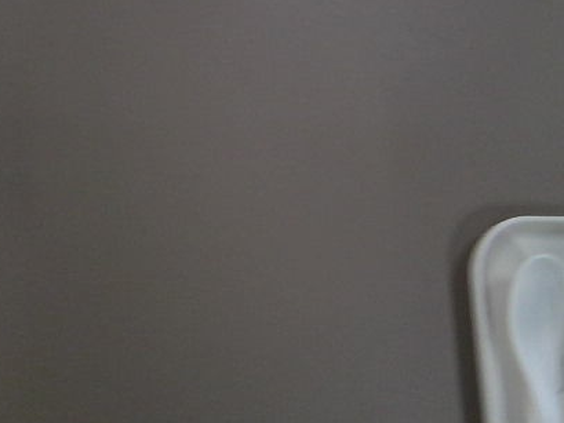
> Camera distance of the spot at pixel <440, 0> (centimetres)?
37.3 cm
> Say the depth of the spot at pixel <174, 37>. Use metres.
0.326 m
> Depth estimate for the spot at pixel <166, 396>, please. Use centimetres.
31.2 cm
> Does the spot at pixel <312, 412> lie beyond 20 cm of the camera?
yes
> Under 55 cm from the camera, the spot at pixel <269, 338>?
yes
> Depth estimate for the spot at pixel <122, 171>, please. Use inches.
12.3 in
